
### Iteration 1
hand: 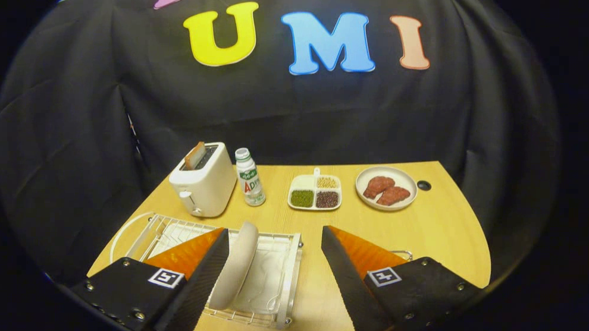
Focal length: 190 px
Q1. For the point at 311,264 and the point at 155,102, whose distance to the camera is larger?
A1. The point at 155,102

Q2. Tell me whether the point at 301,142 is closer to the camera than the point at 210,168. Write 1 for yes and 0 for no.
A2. 0


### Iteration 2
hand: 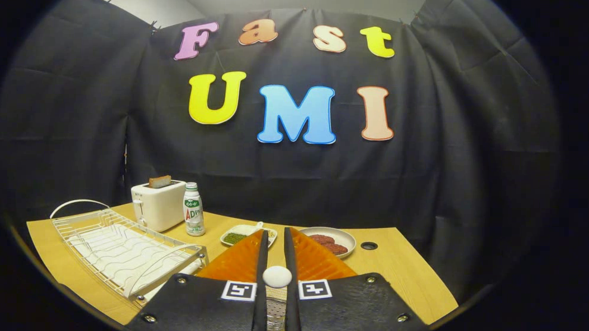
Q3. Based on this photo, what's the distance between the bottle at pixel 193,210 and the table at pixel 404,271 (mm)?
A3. Approximately 628mm

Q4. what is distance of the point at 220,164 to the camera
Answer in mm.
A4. Approximately 851mm

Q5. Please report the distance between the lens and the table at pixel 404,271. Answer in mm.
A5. Approximately 366mm

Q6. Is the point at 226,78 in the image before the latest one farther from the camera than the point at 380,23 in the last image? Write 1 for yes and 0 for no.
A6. 0

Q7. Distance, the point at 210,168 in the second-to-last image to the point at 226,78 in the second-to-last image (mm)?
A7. Approximately 423mm

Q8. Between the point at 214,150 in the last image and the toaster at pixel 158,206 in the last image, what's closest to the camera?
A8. The toaster at pixel 158,206 in the last image

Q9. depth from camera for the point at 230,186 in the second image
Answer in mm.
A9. Approximately 859mm

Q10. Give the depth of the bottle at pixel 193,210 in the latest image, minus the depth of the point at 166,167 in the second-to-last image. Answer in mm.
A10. -337mm

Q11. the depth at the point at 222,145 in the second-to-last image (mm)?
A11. Approximately 579mm

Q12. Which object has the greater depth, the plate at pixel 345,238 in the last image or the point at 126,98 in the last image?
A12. The point at 126,98 in the last image

